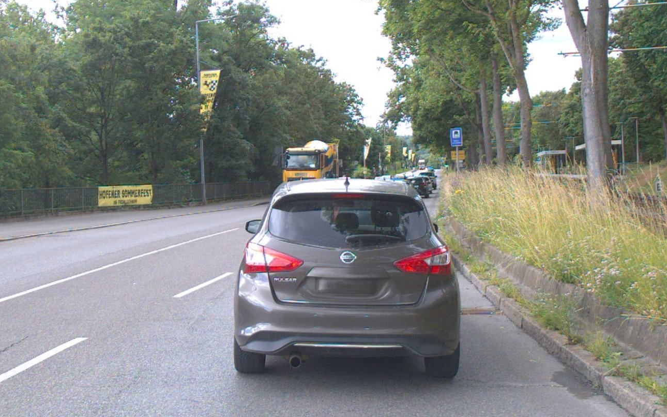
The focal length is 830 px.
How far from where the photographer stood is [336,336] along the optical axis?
5944 millimetres

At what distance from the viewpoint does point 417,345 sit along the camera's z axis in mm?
6029

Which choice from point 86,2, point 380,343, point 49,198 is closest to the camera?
point 380,343

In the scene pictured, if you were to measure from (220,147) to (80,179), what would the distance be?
11.1 metres

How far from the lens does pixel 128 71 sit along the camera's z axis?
45.8 m

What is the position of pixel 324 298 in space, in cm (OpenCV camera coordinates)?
(-6, 61, 603)

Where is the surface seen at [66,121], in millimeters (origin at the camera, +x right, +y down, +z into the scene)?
(-12668, -3924, 39065)

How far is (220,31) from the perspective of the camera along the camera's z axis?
55.0m

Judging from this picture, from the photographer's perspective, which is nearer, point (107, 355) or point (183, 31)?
point (107, 355)

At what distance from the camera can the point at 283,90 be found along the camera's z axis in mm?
69429

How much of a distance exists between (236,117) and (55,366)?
50617 millimetres

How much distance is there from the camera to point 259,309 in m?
6.10

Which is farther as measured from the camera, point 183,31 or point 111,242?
point 183,31

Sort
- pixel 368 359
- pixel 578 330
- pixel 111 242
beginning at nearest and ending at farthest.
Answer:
pixel 368 359
pixel 578 330
pixel 111 242

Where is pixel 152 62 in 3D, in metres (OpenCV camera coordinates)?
(-9.63, -7.40, 43.95)

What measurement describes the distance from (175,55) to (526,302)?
37.4m

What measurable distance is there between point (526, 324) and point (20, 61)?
3015 centimetres

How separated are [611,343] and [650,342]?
11.4 inches

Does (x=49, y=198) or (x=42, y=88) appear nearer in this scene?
(x=42, y=88)

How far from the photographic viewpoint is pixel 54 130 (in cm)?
3778

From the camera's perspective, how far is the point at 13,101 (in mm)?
32873

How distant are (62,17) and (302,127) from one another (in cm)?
2113

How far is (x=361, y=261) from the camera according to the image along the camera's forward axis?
603 centimetres
